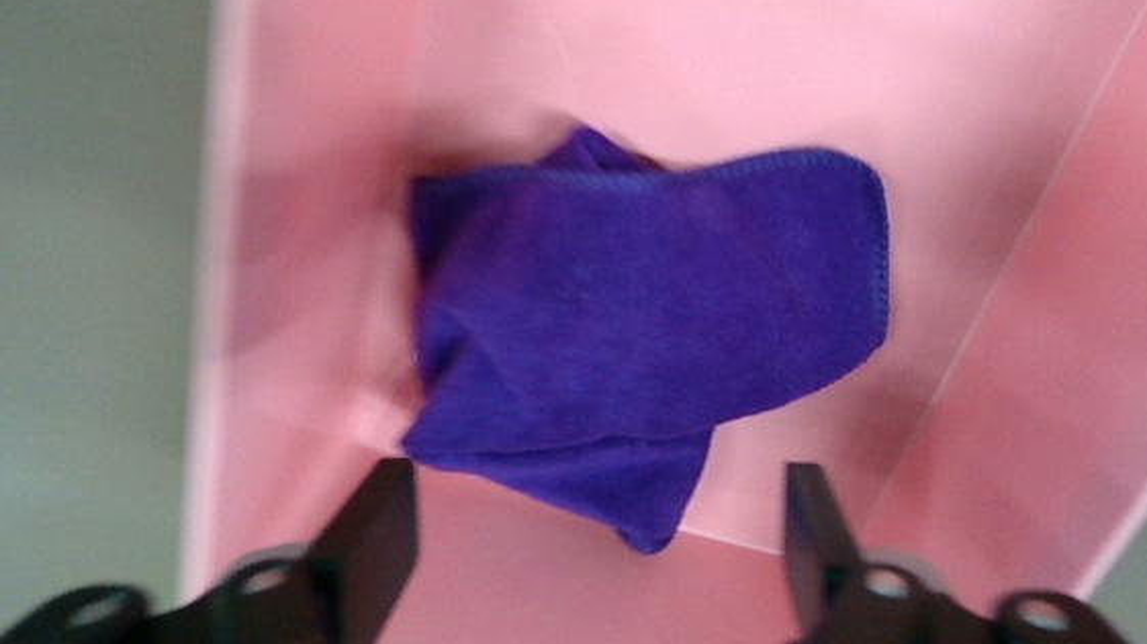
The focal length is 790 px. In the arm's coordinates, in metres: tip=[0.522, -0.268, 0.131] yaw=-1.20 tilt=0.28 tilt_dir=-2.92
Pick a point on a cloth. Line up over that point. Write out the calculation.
Cloth: pixel (645, 313)
Going straight down, the gripper lands at: (635, 269)
Offset right in the image ≈ 0.003 m
Offset up in the image ≈ -0.016 m
Image right, in the arm's axes = (cos(yaw), sin(yaw)) = (cos(-1.20), sin(-1.20)) = (0.362, -0.932)
Image up, in the arm's axes = (-sin(yaw), cos(yaw)) = (0.932, 0.362)
Move = offset right × image right + offset up × image up = 0.003 × (0.362, -0.932) + (-0.016) × (0.932, 0.362) = (-0.014, -0.009) m
Target = tip + move = (0.522, -0.268) + (-0.014, -0.009) = (0.508, -0.277) m
Distance to move = √((-0.014)² + (-0.009)²) = 0.017 m
Already lined up (within 0.02 m)? 0.017 < 0.02, so yes
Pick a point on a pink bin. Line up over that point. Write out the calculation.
Pink bin: pixel (1064, 223)
Going straight down, the gripper lands at: (635, 269)
Offset right in the image ≈ 0.143 m
Offset up in the image ≈ 0.011 m
Image right, in the arm's axes = (cos(yaw), sin(yaw)) = (cos(-1.20), sin(-1.20)) = (0.362, -0.932)
Image up, in the arm's axes = (-sin(yaw), cos(yaw)) = (0.932, 0.362)
Move = offset right × image right + offset up × image up = 0.143 × (0.362, -0.932) + 0.011 × (0.932, 0.362) = (0.062, -0.129) m
Target = tip + move = (0.522, -0.268) + (0.062, -0.129) = (0.584, -0.397) m
Distance to move = √(0.062² + (-0.129)²) = 0.143 m
Already lined up (within 0.02 m)? 0.143 ≥ 0.02, so no
